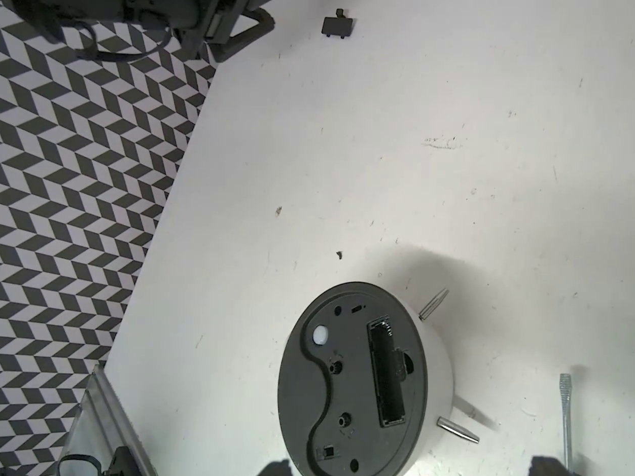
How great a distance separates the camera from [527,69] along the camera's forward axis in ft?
0.748

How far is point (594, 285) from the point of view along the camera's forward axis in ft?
0.522

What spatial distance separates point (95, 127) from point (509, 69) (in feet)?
1.867

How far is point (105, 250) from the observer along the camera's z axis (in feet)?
2.022

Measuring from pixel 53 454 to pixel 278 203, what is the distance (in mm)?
607

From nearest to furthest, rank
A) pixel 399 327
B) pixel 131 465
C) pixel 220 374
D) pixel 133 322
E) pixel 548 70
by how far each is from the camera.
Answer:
pixel 399 327
pixel 548 70
pixel 220 374
pixel 131 465
pixel 133 322

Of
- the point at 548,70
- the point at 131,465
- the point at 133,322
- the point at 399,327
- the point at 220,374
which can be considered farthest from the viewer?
the point at 133,322

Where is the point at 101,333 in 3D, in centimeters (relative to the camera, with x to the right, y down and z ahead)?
(-35.9, 15.6, 63.9)

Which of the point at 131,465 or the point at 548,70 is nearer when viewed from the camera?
the point at 548,70

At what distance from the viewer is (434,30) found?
0.302 m

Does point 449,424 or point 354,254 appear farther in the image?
point 354,254

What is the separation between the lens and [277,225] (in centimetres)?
37.2

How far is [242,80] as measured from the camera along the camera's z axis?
53.9cm

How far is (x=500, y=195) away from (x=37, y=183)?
609mm

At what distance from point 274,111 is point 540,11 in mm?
297

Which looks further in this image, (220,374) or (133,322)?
(133,322)

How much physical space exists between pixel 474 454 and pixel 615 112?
204 millimetres

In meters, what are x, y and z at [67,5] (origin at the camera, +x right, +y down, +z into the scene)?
(-0.181, -0.159, 0.307)

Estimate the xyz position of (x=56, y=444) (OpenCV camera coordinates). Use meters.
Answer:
(-0.435, 0.330, 0.634)

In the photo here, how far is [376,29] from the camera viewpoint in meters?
0.357

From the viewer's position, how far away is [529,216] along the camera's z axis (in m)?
0.195

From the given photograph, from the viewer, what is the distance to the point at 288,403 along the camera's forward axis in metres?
0.210

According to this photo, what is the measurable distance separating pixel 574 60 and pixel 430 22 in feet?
0.459
